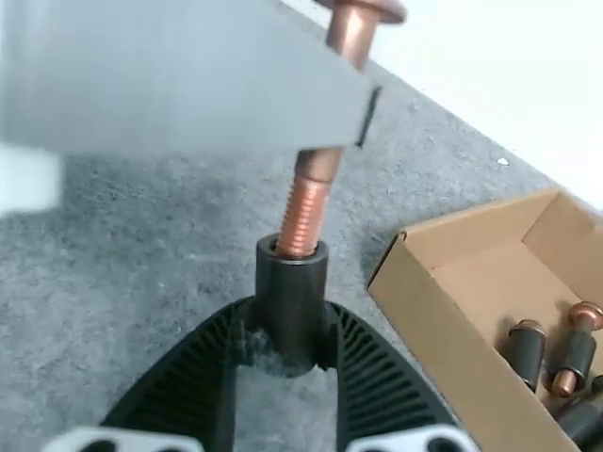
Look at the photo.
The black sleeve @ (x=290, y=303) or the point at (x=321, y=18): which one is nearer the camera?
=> the black sleeve @ (x=290, y=303)
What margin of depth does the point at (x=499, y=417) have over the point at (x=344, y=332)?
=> roughly 7.7 centimeters
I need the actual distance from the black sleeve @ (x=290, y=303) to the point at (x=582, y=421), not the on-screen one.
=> roughly 19.3 centimeters
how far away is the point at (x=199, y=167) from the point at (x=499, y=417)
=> roughly 22.2 centimeters
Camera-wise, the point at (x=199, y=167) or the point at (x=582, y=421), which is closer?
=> the point at (x=582, y=421)
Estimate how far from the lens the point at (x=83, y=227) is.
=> roughly 22.4 centimeters
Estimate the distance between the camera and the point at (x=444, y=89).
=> roughly 46.7 centimeters
